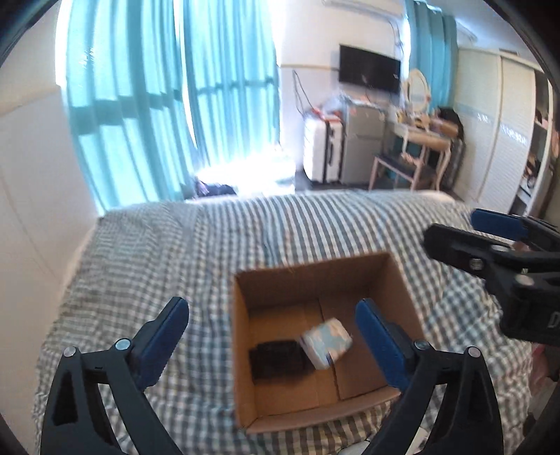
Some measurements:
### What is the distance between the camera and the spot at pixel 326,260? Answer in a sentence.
The distance from the camera to the spot at pixel 326,260 is 26.5 centimeters.

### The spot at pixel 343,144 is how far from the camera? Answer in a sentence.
The range from the camera to the spot at pixel 343,144 is 174.9 centimeters.

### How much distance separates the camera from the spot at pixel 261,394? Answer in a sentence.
The distance between the camera and the spot at pixel 261,394 comes out to 24.7 centimeters.

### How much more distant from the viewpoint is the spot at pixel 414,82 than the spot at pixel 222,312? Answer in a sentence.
The depth gap between the spot at pixel 222,312 and the farther spot at pixel 414,82 is 116.0 centimeters.

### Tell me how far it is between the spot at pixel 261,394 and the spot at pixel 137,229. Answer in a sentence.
Measured point to point, the spot at pixel 261,394 and the spot at pixel 137,229 are 47.9 centimeters apart.

